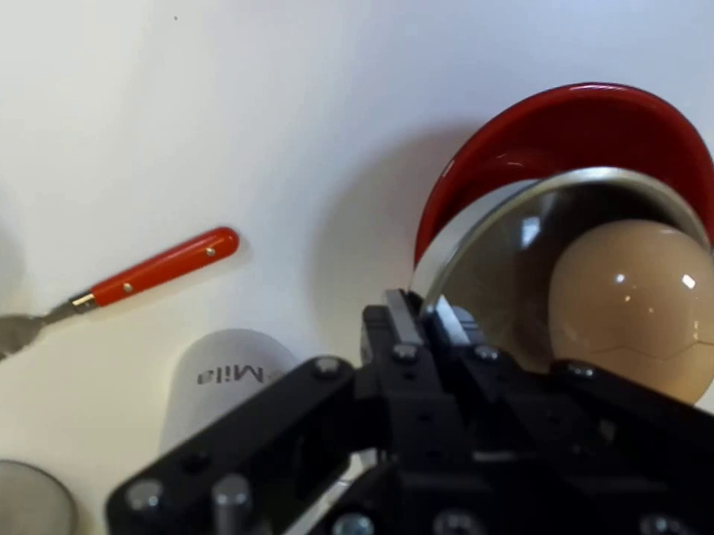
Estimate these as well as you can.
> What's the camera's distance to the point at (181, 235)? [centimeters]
30.1 centimetres
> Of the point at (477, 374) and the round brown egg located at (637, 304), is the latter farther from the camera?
Yes
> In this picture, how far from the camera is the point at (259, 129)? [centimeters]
29.1 centimetres
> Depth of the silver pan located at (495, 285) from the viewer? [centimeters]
18.9 centimetres
